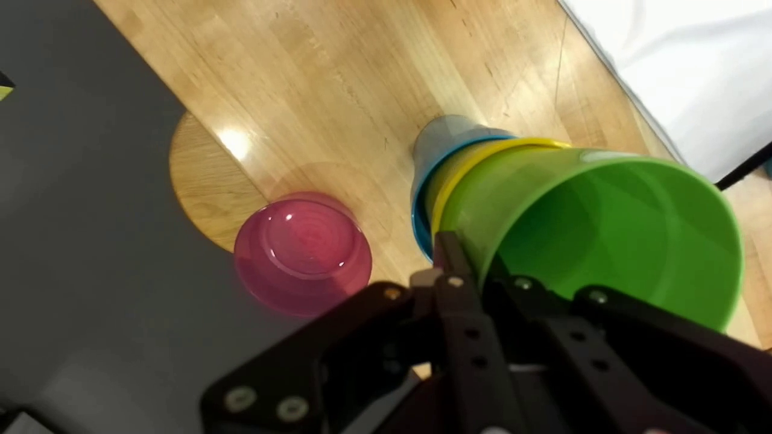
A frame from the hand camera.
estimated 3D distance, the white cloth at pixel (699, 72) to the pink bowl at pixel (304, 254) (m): 0.37
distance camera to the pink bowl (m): 0.43
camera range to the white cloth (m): 0.35
